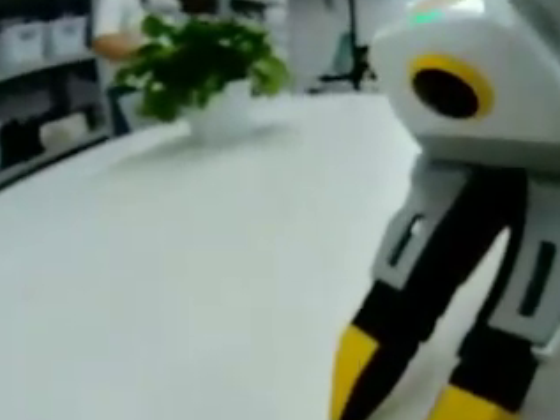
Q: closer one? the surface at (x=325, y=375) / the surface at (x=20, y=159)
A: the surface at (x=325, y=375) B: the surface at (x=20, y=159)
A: A
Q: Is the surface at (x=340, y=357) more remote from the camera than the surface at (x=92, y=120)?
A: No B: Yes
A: A
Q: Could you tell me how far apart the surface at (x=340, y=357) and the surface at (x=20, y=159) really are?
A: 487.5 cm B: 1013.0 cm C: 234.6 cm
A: C
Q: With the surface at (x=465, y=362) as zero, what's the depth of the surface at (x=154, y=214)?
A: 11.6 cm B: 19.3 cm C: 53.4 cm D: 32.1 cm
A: D
